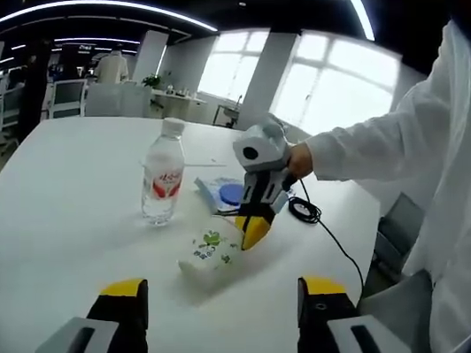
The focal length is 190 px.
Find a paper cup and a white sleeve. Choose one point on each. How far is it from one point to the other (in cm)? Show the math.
Paper cup: at (214, 249), depth: about 22.4 cm
White sleeve: at (362, 156), depth: about 24.9 cm
Offset in the image plane: about 28.4 cm
Depth offset = 24.9 - 22.4 = 2.5 cm
Distance = sqrt(offset in the image plane^2 + depth offset^2) = sqrt(28.4^2 + 2.5^2) = 28.5 cm
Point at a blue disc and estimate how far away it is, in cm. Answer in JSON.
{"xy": [230, 192], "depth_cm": 46.4}
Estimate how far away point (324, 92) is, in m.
2.058
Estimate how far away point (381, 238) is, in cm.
133.6
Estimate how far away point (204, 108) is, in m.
3.333
